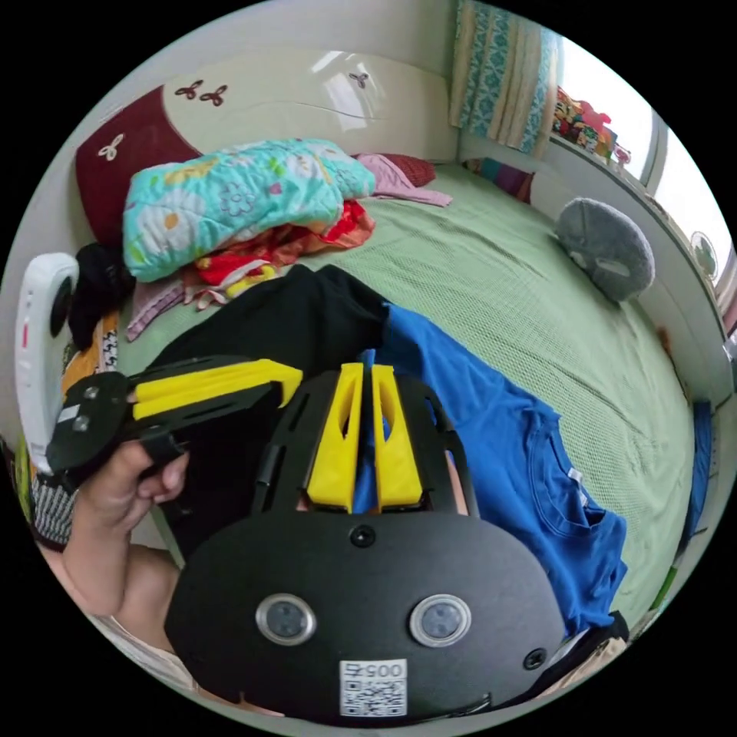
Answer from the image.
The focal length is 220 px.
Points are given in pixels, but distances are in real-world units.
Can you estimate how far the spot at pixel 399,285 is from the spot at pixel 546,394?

approx. 0.283 meters

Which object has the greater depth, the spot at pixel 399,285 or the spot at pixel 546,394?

the spot at pixel 399,285

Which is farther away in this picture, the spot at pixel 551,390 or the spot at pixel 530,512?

the spot at pixel 551,390

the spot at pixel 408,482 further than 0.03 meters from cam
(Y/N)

Y

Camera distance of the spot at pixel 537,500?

approx. 0.173 meters

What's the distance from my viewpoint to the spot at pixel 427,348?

approx. 0.214 meters

